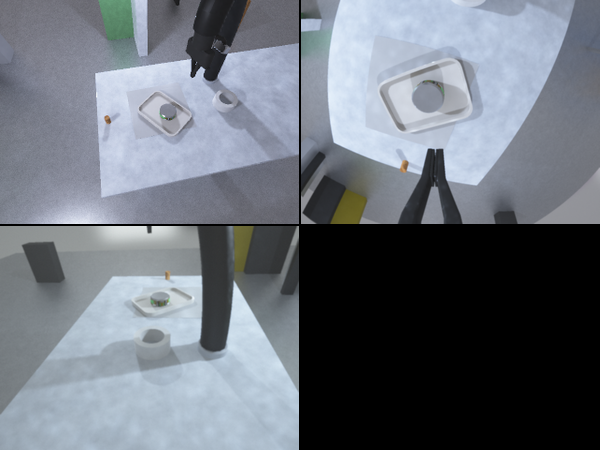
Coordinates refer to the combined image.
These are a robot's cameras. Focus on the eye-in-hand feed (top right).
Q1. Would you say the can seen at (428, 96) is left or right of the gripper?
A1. left

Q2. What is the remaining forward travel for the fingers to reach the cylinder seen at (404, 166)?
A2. about 25.4 centimeters

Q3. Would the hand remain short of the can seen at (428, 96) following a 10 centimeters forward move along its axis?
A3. yep

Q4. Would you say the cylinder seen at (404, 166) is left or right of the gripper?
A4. left

